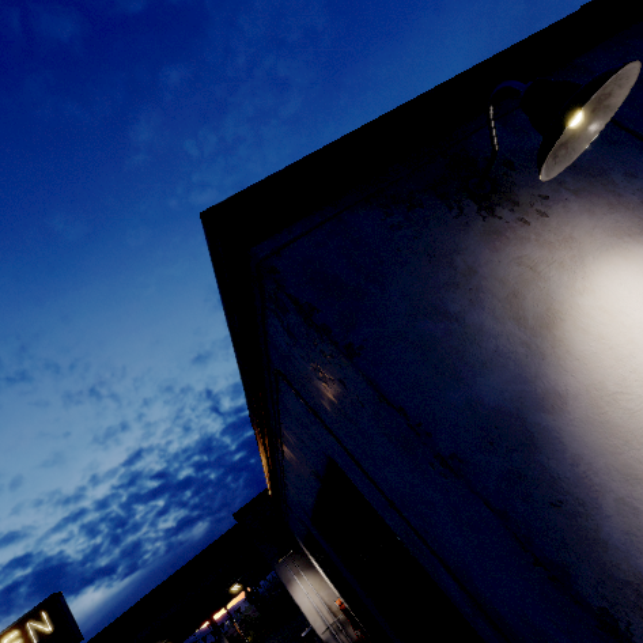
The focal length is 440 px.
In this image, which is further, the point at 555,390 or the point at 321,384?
the point at 321,384

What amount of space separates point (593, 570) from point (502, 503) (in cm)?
33

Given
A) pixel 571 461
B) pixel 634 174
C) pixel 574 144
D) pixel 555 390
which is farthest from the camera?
pixel 634 174

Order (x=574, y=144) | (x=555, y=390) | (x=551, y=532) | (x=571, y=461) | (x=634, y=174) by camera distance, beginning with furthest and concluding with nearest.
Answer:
(x=634, y=174)
(x=574, y=144)
(x=555, y=390)
(x=571, y=461)
(x=551, y=532)

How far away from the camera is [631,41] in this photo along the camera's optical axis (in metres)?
3.21

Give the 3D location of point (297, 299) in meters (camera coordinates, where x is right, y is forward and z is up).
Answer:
(-0.11, 1.96, 0.09)

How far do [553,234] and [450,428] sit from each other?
46.7 inches

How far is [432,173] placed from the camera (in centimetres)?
244

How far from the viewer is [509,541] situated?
1555mm

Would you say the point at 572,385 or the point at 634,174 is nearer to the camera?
the point at 572,385

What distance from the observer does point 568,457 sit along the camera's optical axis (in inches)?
65.0

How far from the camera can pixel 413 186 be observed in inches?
93.6

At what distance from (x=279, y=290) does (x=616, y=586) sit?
1665mm

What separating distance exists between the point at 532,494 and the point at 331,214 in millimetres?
1501

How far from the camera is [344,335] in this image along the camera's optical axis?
6.15ft

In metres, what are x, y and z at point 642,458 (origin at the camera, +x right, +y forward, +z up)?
(1.19, 1.67, -0.52)

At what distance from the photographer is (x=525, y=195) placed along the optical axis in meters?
2.39

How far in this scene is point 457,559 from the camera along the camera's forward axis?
81.8 inches

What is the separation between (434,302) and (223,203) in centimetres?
110

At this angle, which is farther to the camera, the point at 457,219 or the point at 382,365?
the point at 457,219

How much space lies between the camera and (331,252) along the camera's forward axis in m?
2.12

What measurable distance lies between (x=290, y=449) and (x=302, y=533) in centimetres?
516

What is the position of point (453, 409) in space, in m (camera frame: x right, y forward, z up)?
(0.52, 1.72, -0.35)
